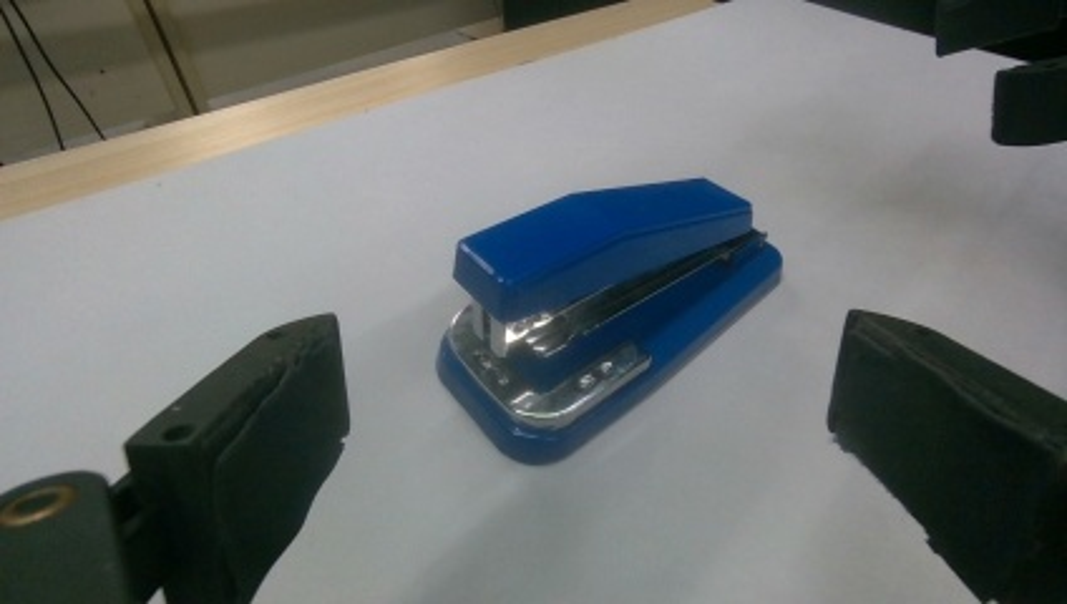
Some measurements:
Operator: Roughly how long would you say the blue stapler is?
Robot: 0.115 metres
